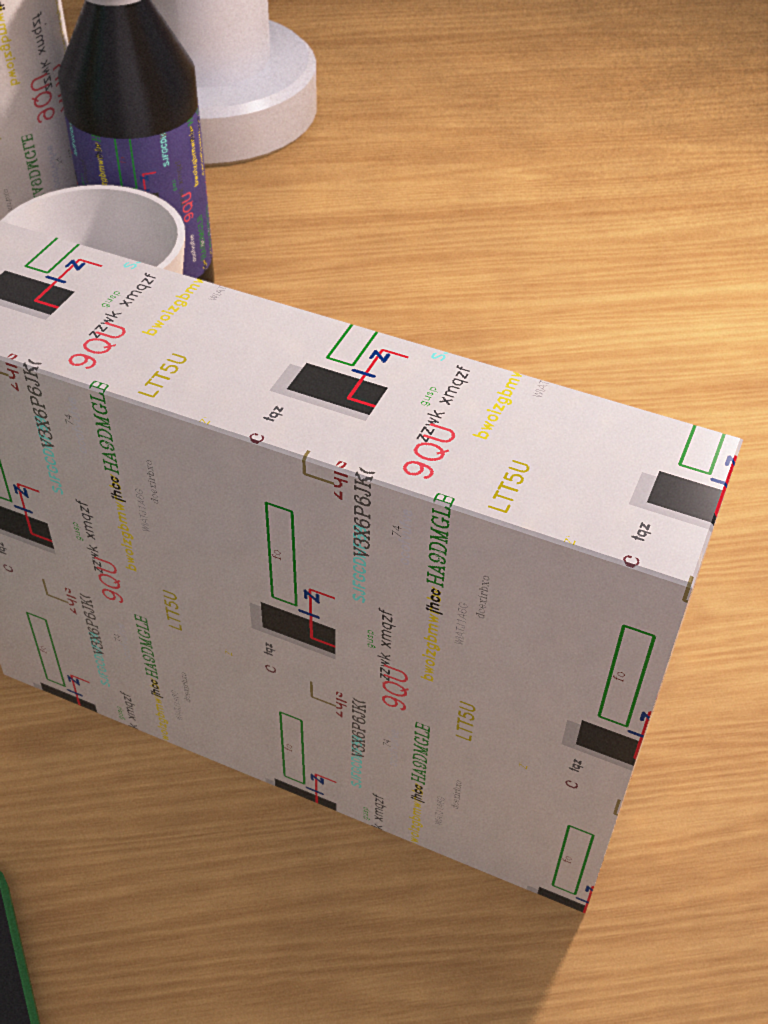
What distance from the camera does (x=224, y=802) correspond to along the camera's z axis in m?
0.402

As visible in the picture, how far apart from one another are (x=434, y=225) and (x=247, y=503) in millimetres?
373

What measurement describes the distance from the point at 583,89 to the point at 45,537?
527 mm

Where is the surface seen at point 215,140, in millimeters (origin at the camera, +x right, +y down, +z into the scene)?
(-93, -205, 663)

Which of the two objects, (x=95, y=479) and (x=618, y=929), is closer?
(x=95, y=479)

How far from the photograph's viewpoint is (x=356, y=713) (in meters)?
0.354

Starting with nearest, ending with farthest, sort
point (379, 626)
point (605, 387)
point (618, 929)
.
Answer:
point (379, 626)
point (618, 929)
point (605, 387)

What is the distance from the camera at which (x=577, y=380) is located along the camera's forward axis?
55.7 centimetres

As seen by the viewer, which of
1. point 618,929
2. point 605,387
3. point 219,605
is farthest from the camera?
point 605,387

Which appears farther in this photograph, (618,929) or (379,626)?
(618,929)

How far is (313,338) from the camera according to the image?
1.040 feet

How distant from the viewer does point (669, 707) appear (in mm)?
433

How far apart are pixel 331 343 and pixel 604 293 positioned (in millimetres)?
321

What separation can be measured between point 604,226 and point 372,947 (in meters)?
0.417

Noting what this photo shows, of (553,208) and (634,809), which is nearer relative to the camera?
(634,809)

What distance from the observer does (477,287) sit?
1.985ft

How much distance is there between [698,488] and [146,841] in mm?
219

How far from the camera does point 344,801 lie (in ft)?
1.291

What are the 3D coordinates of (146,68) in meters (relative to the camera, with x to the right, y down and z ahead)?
(-0.099, -0.185, 0.500)

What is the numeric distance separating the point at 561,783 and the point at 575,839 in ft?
0.088

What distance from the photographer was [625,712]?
0.301m

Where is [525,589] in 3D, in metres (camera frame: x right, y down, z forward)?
(0.034, 0.018, 0.285)

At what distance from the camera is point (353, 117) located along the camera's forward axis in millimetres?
719
